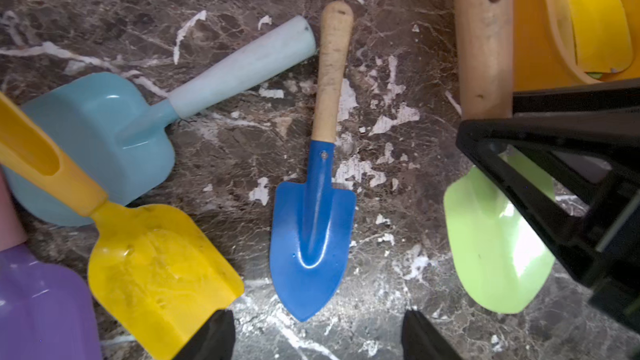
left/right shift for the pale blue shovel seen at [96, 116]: Left by 135 mm
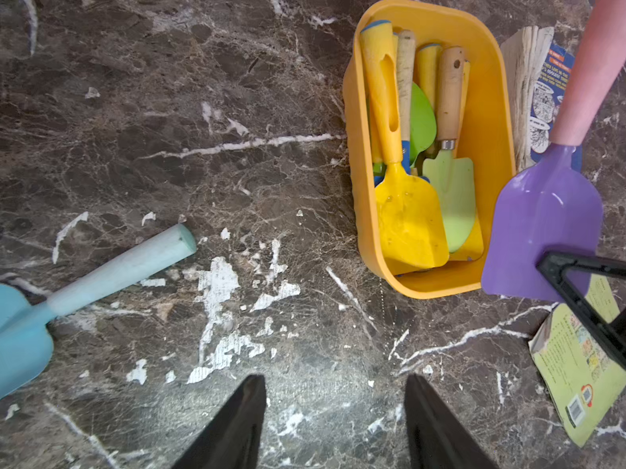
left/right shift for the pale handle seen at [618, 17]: Right by 145 mm
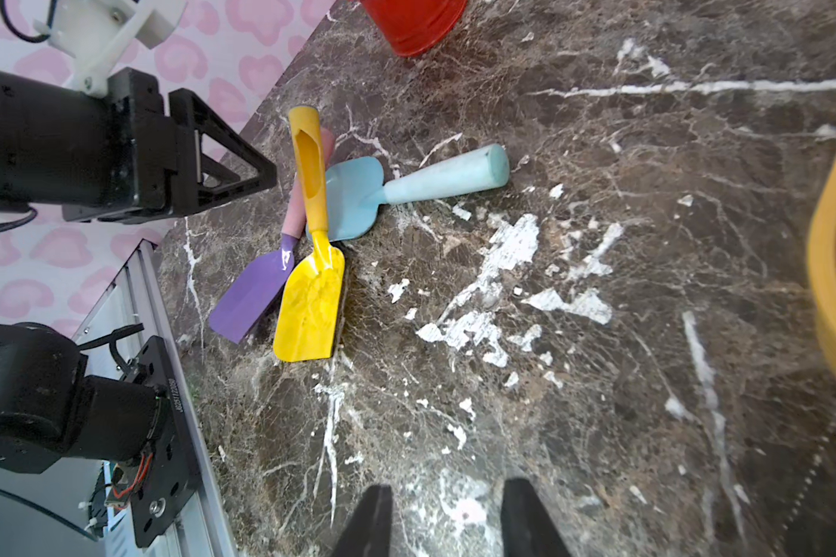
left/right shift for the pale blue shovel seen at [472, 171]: Right by 20 mm
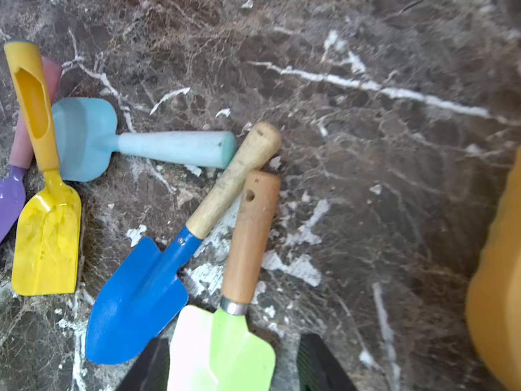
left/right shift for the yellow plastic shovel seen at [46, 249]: Left by 164 mm
